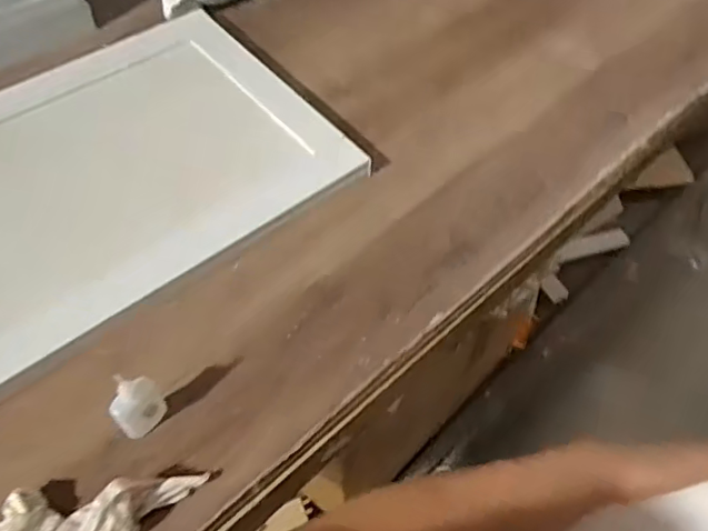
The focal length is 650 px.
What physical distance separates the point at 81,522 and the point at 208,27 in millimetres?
704

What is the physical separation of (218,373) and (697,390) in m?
1.958

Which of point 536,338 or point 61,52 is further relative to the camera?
point 536,338

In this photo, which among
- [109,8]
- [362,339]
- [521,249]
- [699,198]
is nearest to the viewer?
[362,339]

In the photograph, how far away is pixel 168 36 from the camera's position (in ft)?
3.149

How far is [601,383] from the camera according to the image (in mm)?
1817

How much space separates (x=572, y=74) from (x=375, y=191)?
0.347 meters

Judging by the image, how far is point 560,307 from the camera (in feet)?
5.823

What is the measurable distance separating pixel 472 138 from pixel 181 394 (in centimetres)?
49.8

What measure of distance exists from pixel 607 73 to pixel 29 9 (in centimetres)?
76.7

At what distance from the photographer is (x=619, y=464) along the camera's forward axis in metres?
0.443

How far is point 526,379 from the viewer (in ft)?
5.841

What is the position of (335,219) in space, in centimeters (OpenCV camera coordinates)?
(-1.9, -5.5, 79.9)

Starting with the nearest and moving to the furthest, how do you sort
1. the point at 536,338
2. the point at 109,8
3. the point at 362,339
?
the point at 362,339 → the point at 109,8 → the point at 536,338

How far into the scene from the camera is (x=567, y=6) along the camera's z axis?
1.134 metres

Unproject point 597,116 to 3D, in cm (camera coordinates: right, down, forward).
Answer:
(35.4, -21.5, 91.0)

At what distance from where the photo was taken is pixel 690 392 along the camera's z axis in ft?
6.905

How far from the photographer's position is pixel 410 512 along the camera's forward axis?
0.410 m

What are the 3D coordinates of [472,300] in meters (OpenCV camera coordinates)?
(0.145, 0.042, 0.763)

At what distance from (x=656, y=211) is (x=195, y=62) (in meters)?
1.710

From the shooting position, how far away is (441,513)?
16.37 inches

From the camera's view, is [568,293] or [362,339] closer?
[362,339]

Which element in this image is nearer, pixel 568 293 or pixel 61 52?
pixel 61 52
